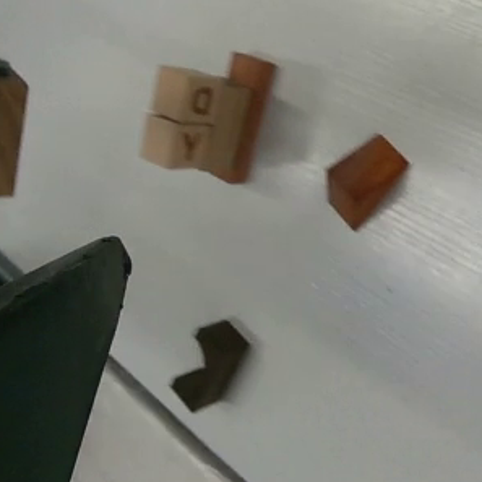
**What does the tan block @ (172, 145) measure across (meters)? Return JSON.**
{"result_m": 0.028}

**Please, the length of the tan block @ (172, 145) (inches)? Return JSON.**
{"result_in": 1.7}

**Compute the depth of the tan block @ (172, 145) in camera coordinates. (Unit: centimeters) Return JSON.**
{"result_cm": 39.7}

